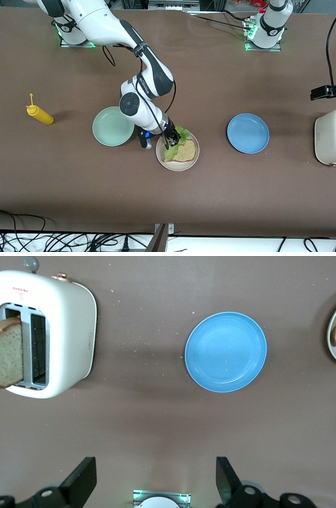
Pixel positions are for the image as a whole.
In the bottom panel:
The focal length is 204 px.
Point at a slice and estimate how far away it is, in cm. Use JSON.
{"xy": [11, 350], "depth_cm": 33.5}
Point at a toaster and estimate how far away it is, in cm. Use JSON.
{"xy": [63, 325], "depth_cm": 35.1}
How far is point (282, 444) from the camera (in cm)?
60.8
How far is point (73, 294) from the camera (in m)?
0.38
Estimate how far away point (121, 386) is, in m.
0.55
